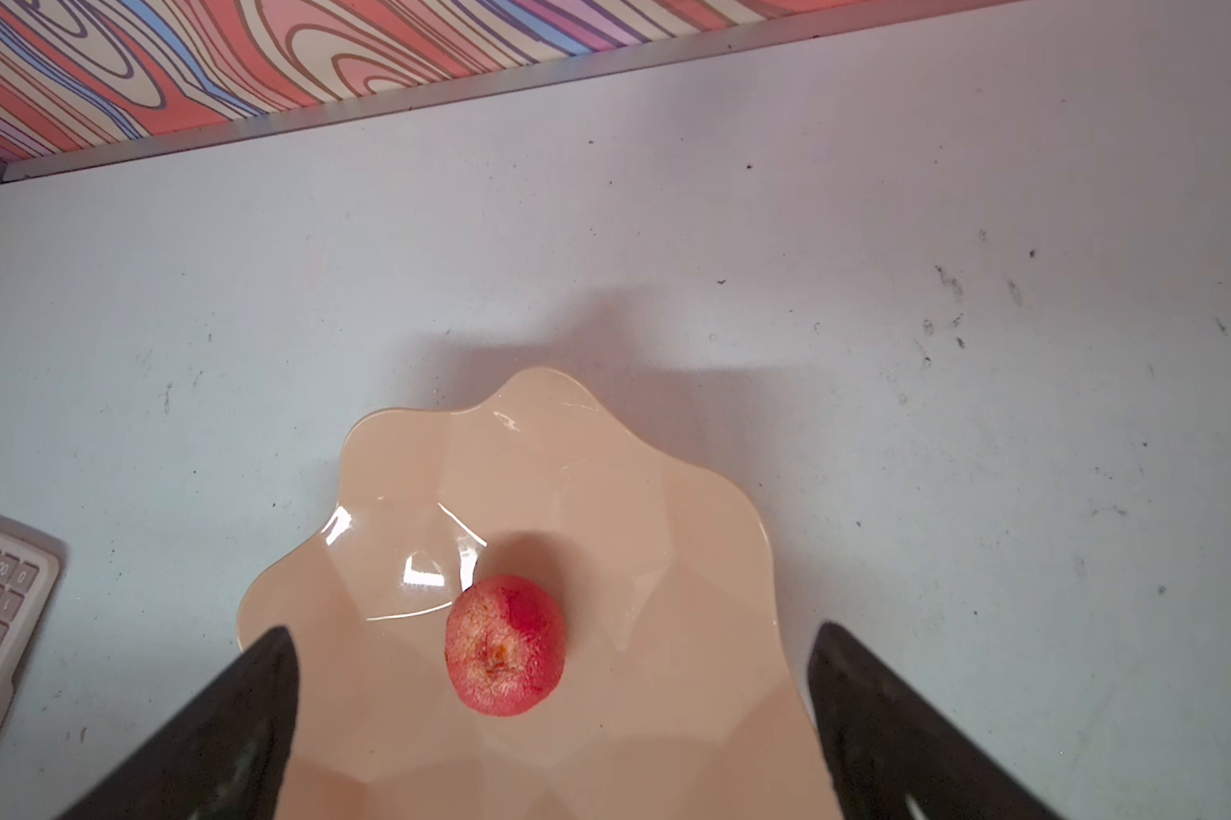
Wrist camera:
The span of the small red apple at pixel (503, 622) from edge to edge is 0.053 m.
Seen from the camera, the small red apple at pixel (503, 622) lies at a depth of 0.240 m.
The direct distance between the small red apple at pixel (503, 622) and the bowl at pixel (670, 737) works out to 0.088 m.
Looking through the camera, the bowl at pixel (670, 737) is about 0.240 m away.
